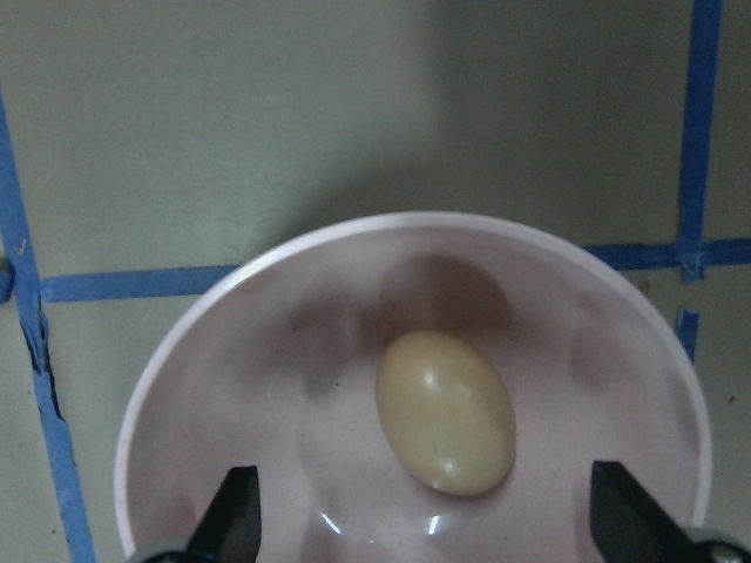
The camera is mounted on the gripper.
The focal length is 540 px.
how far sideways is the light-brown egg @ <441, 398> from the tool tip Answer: About 0.7 cm to the right.
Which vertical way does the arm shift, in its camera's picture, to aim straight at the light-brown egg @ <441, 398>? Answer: Up, toward the light-brown egg @ <441, 398>.
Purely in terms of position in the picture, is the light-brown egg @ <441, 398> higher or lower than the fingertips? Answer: The light-brown egg @ <441, 398> is higher in the picture.
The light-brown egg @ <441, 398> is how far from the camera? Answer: Somewhere near 16.5 cm.
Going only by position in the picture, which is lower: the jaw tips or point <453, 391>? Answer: The jaw tips are lower in the picture.
